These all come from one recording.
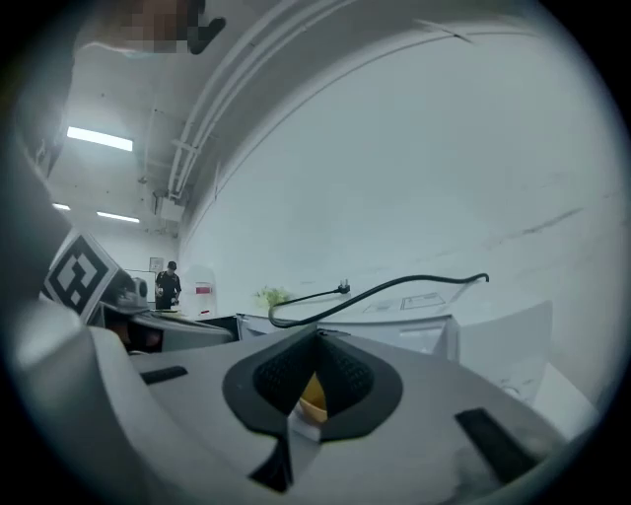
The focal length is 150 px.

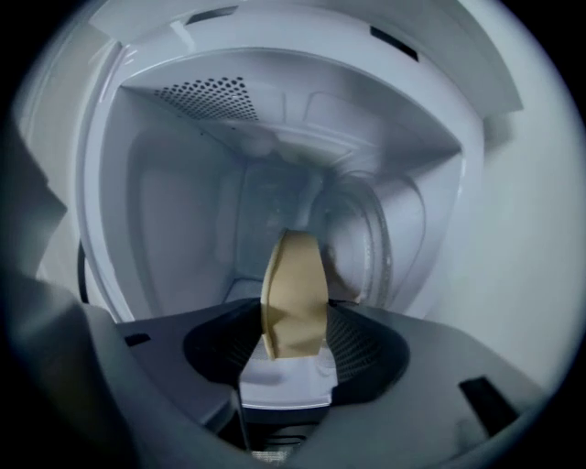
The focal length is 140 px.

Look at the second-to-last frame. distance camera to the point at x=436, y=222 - 34 centimeters
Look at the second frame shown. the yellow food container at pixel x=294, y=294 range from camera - 9 centimeters
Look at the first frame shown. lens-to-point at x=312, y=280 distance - 57 centimeters
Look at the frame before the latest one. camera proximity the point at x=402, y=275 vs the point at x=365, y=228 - The point at x=402, y=275
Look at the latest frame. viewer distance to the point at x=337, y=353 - 7 centimeters
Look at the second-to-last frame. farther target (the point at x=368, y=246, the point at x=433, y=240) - The point at x=368, y=246
